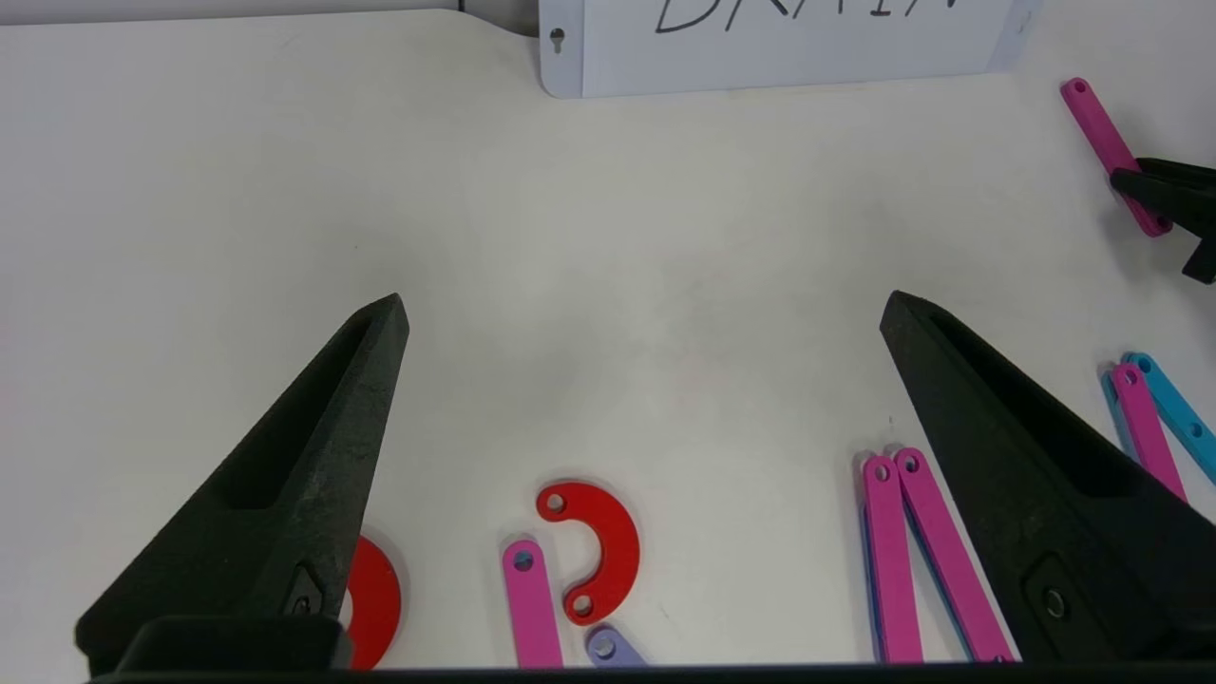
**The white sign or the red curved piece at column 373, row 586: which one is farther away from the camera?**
The white sign.

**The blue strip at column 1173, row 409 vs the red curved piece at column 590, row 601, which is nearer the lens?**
The red curved piece.

